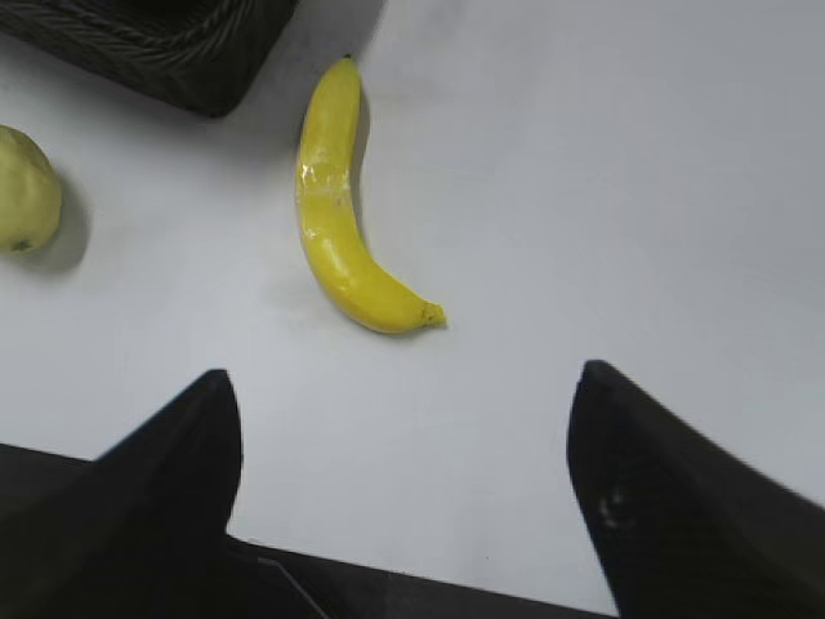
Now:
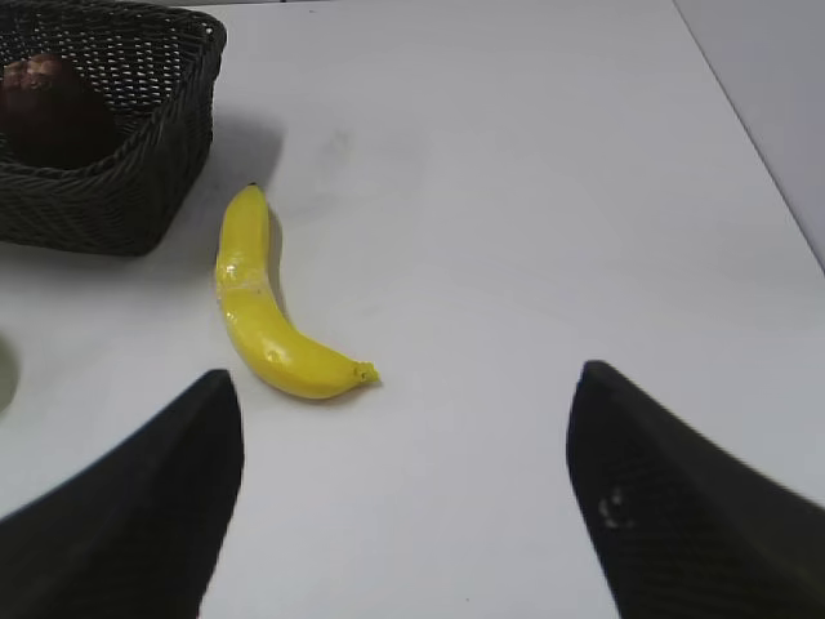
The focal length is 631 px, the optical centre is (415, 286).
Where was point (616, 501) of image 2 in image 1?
on the gripper
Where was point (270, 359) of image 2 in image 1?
[340, 287]
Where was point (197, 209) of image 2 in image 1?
[282, 68]
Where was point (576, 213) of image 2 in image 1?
[699, 167]
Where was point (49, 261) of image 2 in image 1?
[121, 100]
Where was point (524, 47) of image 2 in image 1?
out of view
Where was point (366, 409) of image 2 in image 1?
[426, 349]
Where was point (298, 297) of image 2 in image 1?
[377, 205]
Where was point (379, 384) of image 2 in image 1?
[445, 327]
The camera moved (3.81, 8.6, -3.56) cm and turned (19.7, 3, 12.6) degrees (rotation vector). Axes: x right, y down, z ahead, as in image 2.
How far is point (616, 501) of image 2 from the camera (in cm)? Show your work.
Same point in image 1: it moves with the camera, so can't triangulate
Depth ≈ 10.1 cm
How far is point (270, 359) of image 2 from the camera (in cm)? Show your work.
Same point in image 1: (340, 287)
Lens distortion: small
Corrected for the turn = (340, 287) rotated by (-19.7, -3, -12.6) degrees = (327, 534)
Parallax in y = 534 - 359 = 175 px
Pixels from centre = 534 - 286 = 248 px
Depth = (focal length × move down - pixels from centre × move ahead) / parallax = (631 × 8.6 - 248 × (-3.56)) / 175 = (5426.6 - (-882.88)) / 175 = 6309.48 / 175 = 36.1 cm
